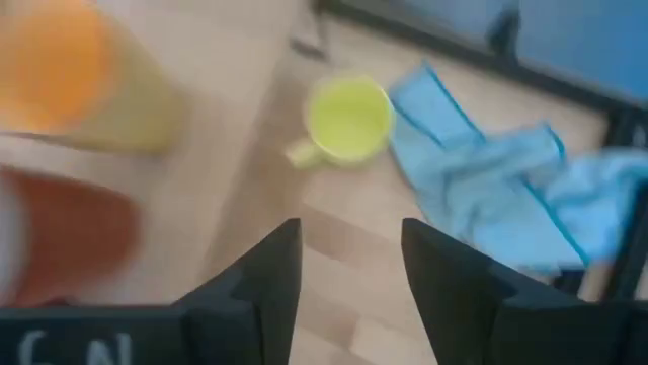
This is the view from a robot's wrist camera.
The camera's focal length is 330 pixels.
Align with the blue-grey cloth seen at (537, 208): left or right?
right
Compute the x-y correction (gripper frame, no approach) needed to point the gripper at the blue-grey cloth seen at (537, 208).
right 8.9in / down 3.9in
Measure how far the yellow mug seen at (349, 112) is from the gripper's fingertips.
around 10.2in
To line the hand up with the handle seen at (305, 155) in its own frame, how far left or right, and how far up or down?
left 1.3in / down 2.5in
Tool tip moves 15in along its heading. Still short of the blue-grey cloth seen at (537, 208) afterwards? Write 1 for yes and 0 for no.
0
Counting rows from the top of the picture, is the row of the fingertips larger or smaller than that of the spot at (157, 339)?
smaller
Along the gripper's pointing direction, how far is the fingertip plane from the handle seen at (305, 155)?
around 12.4in
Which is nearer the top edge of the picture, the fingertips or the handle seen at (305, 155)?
the handle seen at (305, 155)
